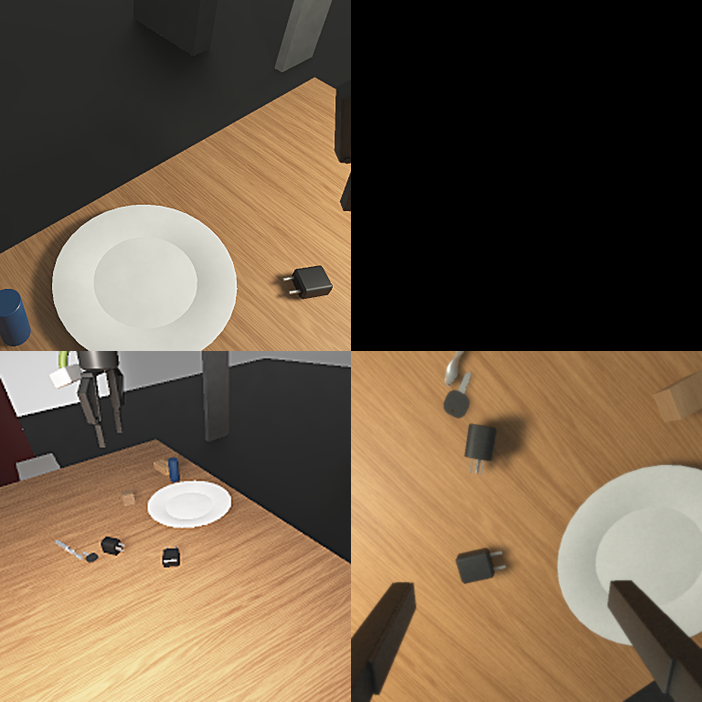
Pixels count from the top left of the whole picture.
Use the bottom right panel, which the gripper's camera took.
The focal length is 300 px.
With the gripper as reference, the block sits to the right.
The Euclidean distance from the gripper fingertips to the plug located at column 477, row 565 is 26.0 cm.
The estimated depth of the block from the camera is 29.5 cm.
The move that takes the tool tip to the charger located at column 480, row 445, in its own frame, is 1.9 cm left, 3.8 cm up and 23.0 cm forward.
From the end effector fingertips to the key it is 28.5 cm.
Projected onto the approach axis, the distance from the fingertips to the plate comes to 24.8 cm.
